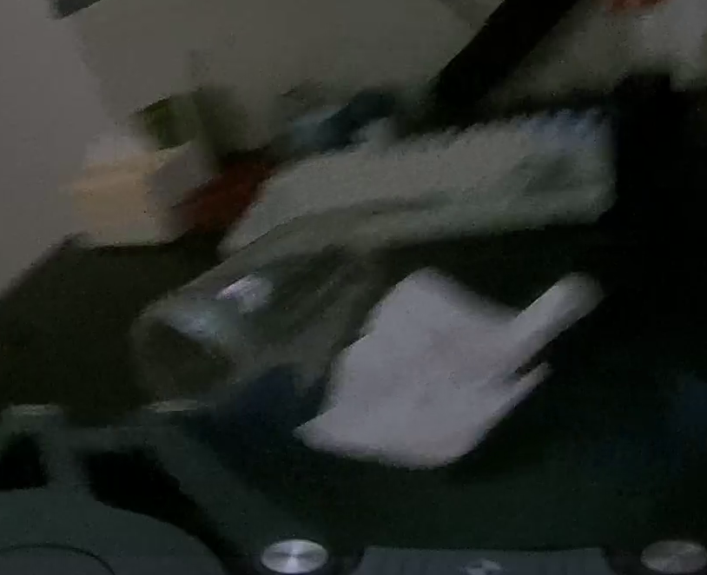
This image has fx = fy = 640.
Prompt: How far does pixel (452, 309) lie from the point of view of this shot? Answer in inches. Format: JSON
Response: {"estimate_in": 14.1}

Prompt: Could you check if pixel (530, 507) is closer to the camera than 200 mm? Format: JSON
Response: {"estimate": false}

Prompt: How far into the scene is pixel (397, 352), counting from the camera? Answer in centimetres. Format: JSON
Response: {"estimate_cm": 35.4}

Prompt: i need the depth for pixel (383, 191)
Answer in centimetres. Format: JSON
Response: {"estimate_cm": 54.4}

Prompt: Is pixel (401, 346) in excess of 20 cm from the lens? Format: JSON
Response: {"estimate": true}

